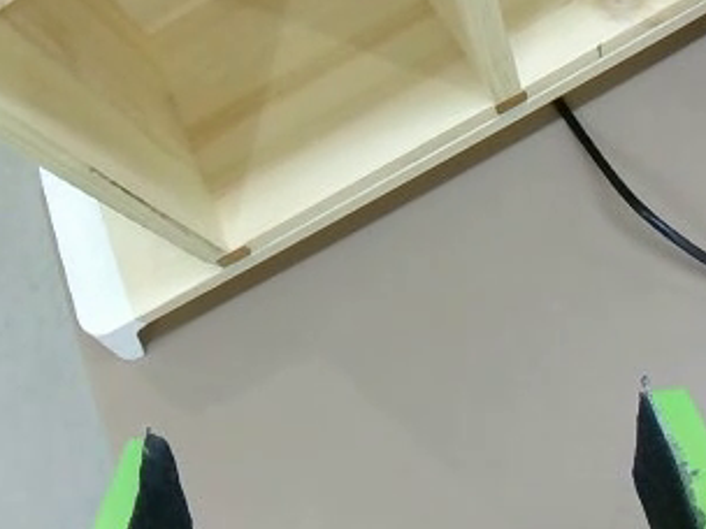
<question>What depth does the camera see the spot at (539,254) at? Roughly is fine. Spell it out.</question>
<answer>fifty-two centimetres</answer>
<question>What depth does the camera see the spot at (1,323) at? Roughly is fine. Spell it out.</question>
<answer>one hundred sixty-one centimetres</answer>
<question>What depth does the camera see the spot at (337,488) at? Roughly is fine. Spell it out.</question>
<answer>fifty-two centimetres</answer>
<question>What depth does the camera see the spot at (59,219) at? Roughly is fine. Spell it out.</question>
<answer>fifty-six centimetres</answer>
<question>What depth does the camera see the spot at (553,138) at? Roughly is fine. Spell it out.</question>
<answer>fifty-three centimetres</answer>
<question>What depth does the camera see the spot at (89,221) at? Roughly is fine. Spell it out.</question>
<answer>fifty-five centimetres</answer>
